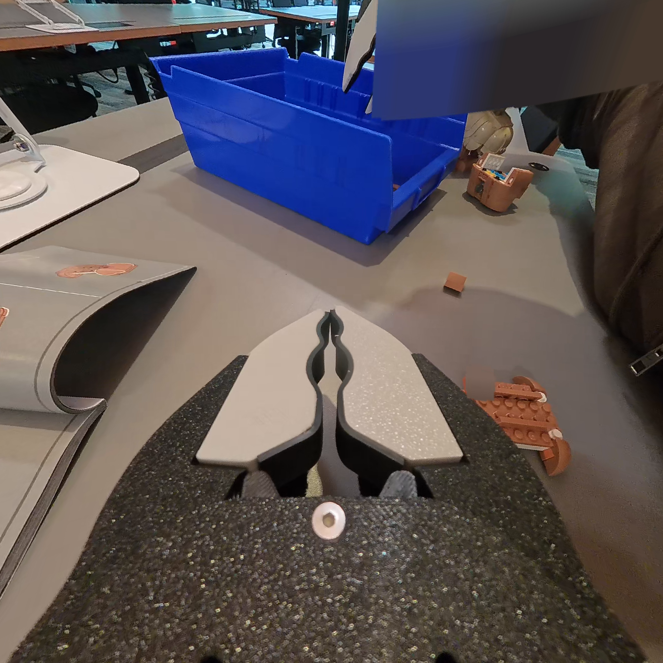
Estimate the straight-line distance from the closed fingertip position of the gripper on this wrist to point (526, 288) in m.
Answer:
0.239

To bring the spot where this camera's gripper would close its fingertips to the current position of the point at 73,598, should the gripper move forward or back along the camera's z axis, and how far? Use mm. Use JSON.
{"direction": "back", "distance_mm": 100}

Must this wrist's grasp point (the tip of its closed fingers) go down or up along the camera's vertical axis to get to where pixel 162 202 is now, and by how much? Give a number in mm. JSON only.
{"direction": "up", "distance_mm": 134}

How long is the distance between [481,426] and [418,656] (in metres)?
0.048

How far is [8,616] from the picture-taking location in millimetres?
112

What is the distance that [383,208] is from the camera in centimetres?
25.2

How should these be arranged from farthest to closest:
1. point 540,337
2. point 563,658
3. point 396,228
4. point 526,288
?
point 396,228, point 526,288, point 540,337, point 563,658

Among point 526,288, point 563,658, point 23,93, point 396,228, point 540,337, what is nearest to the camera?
point 563,658

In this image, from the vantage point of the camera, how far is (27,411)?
15.2 centimetres

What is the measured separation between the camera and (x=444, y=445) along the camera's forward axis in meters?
0.067

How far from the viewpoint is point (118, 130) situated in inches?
16.60

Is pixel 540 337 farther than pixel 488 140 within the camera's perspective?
No

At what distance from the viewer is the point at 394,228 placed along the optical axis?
0.323 meters

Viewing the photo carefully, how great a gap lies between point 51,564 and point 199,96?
15.13 inches

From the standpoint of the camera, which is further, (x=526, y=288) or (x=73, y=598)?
(x=526, y=288)

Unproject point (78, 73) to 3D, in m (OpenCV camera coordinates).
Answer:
(-1.186, -1.210, 1.302)

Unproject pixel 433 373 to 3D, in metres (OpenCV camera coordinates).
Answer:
(0.032, 0.013, 0.088)

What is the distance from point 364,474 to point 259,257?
236 mm

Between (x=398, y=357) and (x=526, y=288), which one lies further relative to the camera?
(x=526, y=288)

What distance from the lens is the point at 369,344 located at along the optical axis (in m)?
0.100

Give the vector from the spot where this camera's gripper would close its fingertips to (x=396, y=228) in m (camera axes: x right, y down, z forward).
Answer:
(0.077, -0.110, 0.180)

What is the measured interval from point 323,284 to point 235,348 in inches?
3.86

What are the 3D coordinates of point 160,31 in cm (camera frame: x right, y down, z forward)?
(-94.1, -164.5, 152.6)

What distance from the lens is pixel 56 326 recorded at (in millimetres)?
139

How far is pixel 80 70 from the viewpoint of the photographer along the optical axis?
130.6cm

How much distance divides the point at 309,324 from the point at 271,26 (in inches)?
205.27

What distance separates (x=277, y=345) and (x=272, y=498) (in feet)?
0.175
